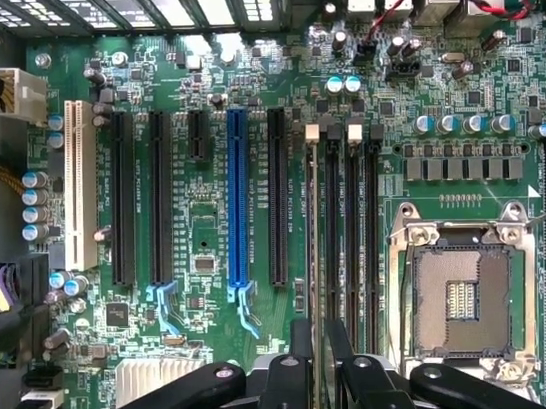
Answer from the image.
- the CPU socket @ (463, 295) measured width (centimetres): 5.0
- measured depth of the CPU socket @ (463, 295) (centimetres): 20.4
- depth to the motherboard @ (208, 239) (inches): 8.3
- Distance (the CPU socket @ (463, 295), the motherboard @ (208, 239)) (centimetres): 13.7
